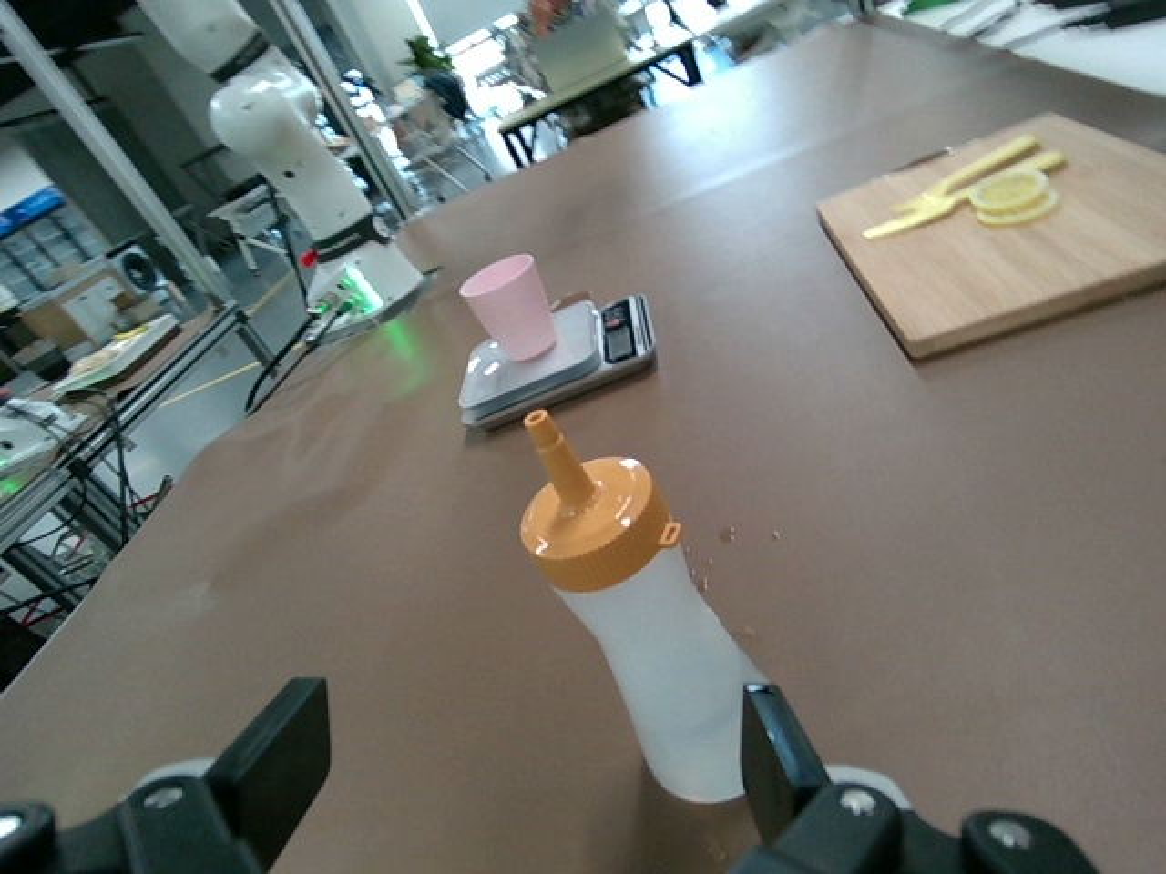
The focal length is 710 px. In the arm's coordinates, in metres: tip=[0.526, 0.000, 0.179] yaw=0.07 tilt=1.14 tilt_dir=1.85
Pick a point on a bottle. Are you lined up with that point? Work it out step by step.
Bottle: pixel (629, 619)
Spot straight below the gripper: below the image
Gap right in the image: about 0.000 m
Gap up in the image: about 0.074 m
Image right, in the arm's axes = (cos(yaw), sin(yaw)) = (cos(0.07), sin(0.07)) = (0.998, 0.070)
Image up, in the arm's axes = (-sin(yaw), cos(yaw)) = (-0.070, 0.998)
Move = gap right * image right + gap up * image up = 0.000 * (0.998, 0.070) + 0.074 * (-0.070, 0.998) = (-0.005, 0.074) m
Target = tip + move = (0.526, 0.000) + (-0.005, 0.074) = (0.521, 0.074) m
Length of the move = sqrt((-0.005)^2 + 0.074^2) = 0.074 m
Lined up (within 0.02 m)? 0.074 >= 0.02, so no
